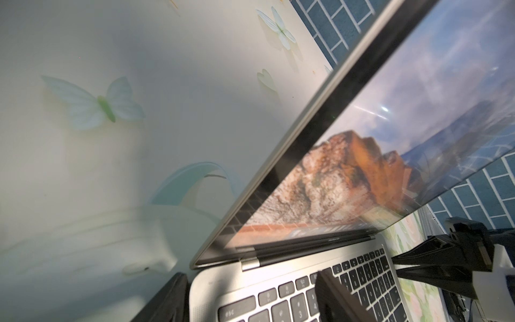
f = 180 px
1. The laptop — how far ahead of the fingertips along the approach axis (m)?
0.037 metres
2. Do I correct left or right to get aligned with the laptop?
right
